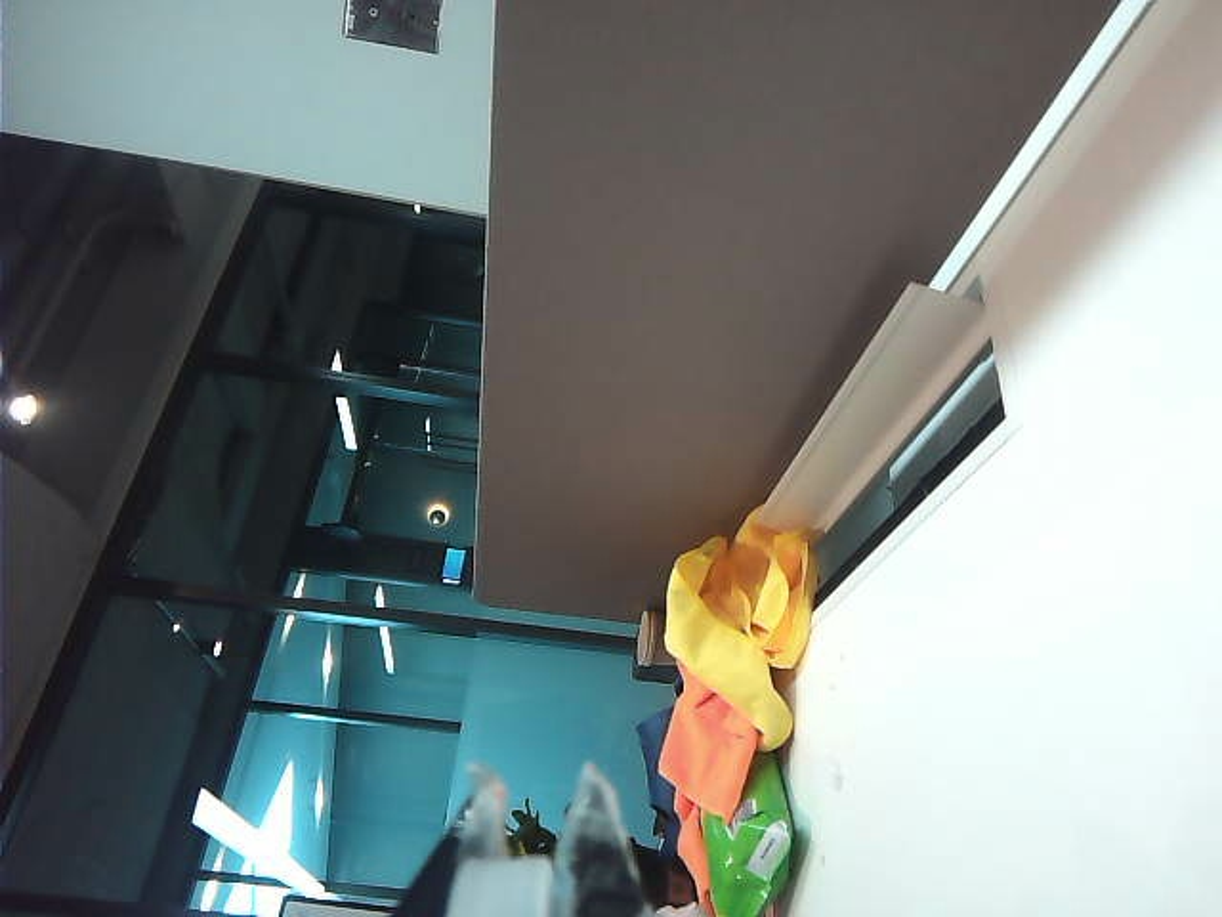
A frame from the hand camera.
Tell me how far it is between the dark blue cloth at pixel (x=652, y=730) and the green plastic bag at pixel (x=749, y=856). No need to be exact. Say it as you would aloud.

Two hundred nineteen millimetres.

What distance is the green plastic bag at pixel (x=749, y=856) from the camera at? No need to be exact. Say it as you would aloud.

Seven hundred sixty-six millimetres.

